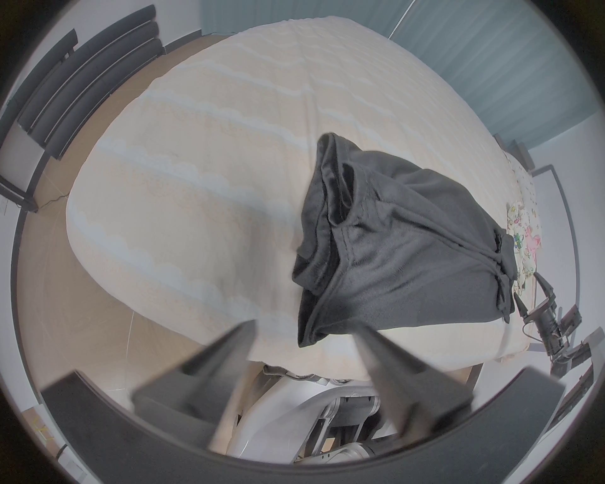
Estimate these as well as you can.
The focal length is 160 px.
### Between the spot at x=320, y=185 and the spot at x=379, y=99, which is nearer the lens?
the spot at x=320, y=185

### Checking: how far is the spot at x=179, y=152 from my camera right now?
approximately 0.10m

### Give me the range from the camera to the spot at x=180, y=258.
approximately 0.09m

